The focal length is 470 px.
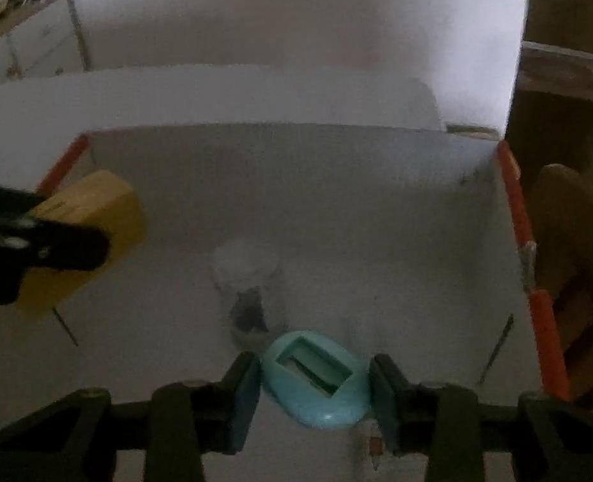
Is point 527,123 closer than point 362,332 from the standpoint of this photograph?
No

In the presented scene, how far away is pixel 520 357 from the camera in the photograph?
0.182 m

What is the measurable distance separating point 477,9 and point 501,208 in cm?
106.3

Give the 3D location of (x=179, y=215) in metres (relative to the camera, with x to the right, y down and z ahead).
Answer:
(-0.086, -0.019, 0.340)

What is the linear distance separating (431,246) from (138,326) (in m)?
0.210

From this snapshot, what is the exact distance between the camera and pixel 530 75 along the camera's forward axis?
7.142 feet

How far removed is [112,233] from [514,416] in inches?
6.51

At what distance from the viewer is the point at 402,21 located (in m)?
1.125

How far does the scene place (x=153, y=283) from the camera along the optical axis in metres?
0.338

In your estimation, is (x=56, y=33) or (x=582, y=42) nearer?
(x=56, y=33)

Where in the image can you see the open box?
(301,163)

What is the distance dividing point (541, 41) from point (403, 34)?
1843 mm

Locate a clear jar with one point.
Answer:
(250,287)

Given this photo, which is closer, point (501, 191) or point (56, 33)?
point (501, 191)

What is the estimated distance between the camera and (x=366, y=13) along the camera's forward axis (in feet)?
3.690

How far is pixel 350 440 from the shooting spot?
244 mm

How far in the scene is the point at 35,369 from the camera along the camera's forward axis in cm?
25.4

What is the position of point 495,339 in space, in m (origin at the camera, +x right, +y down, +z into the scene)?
(0.104, 0.052, 0.230)

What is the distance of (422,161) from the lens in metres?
0.279
